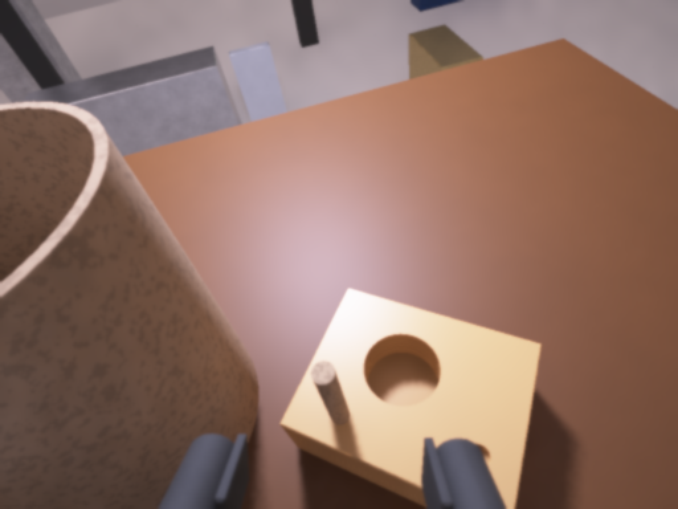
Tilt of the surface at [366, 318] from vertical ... 90°
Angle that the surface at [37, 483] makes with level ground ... 89°
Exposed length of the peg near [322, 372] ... 3.9 centimetres
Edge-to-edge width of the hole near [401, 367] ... 3.1 centimetres
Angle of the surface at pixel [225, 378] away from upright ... 1°
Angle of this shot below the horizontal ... 49°
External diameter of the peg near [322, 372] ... 0.8 centimetres
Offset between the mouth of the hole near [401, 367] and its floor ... 1.8 centimetres
